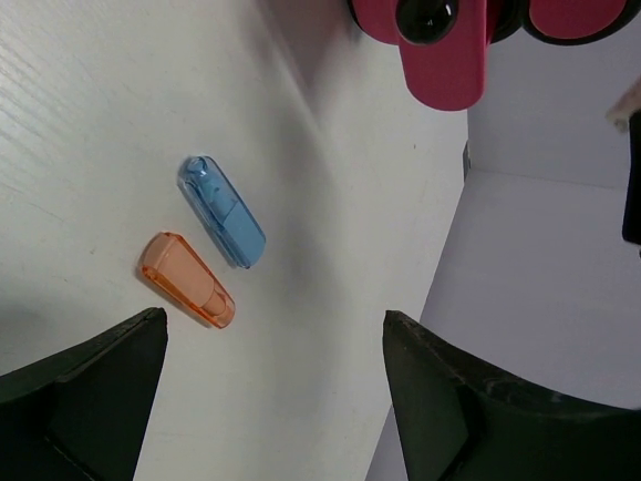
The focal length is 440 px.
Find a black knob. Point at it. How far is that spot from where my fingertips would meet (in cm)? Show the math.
Where the fingertips would meet: pixel (272, 319), depth ~ 14.9 cm
Black knob: pixel (423, 21), depth ~ 21.2 cm
Forward = object depth - fingertip depth = 21.2 - 14.9 = 6.3 cm
Right of the fingertips ~ 7.2 cm
Down from the fingertips ~ -13.9 cm
Straight-line distance = sqrt(forward**2 + right**2 + down**2) = sqrt(6.3**2 + 7.2**2 + (-13.9)**2) = 16.9 cm
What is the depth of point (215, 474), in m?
0.333
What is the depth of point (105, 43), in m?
0.175
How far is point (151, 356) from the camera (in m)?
0.135
